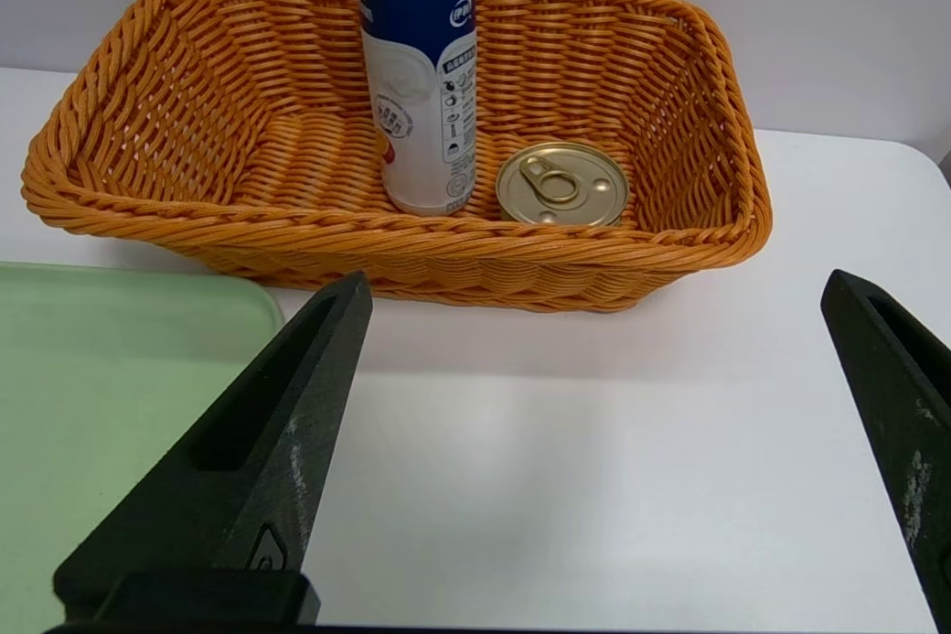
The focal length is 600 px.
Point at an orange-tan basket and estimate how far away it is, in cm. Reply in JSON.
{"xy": [411, 248], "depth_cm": 22.6}
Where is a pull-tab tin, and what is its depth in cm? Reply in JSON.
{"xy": [560, 185], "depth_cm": 30.8}
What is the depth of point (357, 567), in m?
0.24
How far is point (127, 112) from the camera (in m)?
0.26
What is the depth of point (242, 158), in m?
0.34
